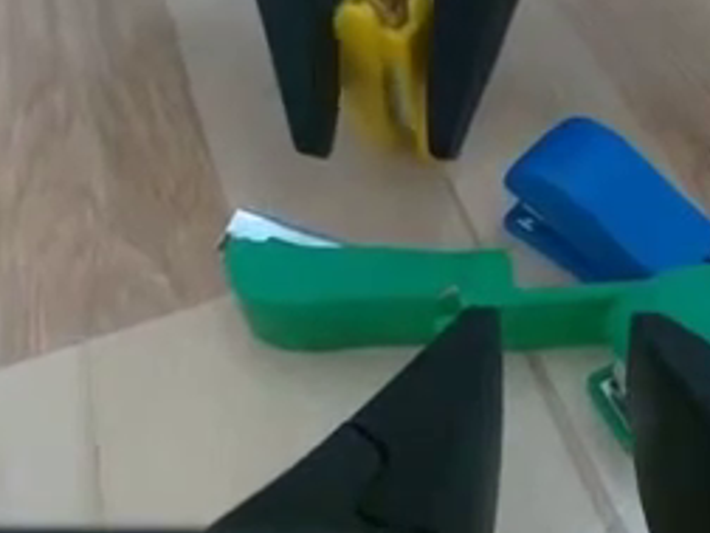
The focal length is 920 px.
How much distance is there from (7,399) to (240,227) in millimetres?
49

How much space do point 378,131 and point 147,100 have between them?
55 mm

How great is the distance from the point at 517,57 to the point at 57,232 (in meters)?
0.104

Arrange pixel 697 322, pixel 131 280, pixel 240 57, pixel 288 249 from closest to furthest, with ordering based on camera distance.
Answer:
pixel 697 322
pixel 288 249
pixel 131 280
pixel 240 57

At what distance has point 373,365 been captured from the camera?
16.3cm

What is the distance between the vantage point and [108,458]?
0.159 meters

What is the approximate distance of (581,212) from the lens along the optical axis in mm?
155

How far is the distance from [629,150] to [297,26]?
6.3 cm

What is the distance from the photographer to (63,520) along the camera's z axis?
0.154m

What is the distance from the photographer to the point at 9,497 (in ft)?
0.516

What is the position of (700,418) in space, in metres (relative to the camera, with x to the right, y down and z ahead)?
(0.029, 0.013, 0.077)

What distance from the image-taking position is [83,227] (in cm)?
18.8

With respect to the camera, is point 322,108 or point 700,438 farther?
point 322,108

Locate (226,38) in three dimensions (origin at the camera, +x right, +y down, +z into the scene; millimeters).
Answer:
(-29, -54, 217)

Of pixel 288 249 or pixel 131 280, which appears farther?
pixel 131 280

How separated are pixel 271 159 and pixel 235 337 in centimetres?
4.2

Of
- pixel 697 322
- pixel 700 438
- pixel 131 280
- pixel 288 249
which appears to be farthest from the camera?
pixel 131 280

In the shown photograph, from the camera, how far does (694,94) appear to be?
192mm

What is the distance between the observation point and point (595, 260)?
158 mm

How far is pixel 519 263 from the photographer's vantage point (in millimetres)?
172

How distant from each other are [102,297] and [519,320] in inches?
3.05

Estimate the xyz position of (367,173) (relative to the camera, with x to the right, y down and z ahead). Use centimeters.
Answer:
(0.3, -1.9, 18.9)

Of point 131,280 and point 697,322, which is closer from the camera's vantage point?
point 697,322
